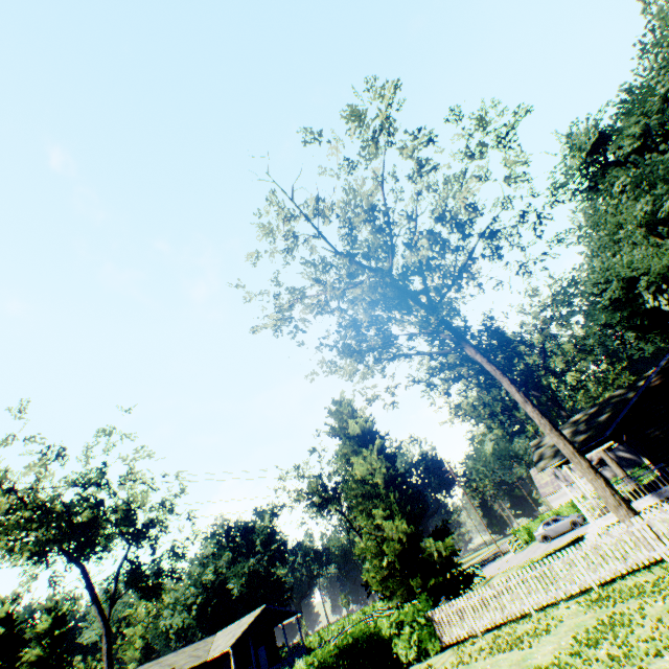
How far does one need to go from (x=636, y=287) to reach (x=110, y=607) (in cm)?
4667

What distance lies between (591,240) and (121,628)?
370ft

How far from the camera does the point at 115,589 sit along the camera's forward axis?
1024 inches

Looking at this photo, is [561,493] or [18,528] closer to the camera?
[18,528]

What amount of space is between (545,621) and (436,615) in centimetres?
505

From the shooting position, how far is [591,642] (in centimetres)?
838

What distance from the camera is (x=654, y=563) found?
11.5 m

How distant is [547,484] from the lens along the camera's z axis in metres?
53.5

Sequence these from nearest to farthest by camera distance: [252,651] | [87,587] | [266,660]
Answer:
[87,587] < [252,651] < [266,660]

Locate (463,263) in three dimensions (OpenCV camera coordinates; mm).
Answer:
(6929, -3787, 17953)

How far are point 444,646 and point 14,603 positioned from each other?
73899mm

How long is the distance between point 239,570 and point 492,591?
52892 mm

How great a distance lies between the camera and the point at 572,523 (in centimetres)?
3148

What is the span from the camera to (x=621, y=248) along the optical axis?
27.2 meters

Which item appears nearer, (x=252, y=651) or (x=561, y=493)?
(x=252, y=651)

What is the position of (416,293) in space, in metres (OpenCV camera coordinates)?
(4.91, -2.47, 20.02)

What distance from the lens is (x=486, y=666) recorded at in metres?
10.4

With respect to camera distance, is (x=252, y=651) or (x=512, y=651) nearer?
(x=512, y=651)

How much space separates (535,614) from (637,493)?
16.3m

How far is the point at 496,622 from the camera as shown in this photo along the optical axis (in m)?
13.5

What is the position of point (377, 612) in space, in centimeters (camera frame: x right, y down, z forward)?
(504, 3225, 3888)

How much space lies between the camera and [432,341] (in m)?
26.4

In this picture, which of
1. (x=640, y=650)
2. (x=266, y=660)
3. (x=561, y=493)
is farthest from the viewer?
(x=561, y=493)
